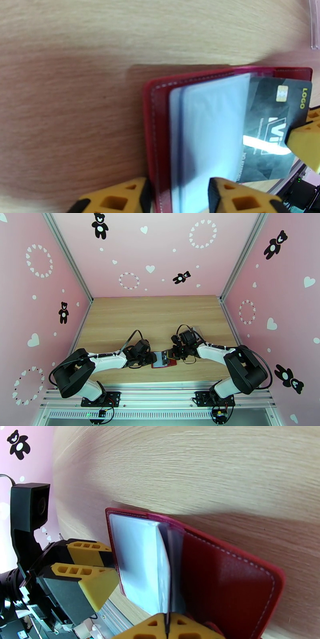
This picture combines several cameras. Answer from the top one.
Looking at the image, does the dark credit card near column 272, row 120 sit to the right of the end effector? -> yes
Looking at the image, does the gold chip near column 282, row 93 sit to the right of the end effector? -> yes
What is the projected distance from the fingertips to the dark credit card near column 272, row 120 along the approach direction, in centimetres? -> about 4cm
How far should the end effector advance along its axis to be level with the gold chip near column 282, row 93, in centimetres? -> about 4cm
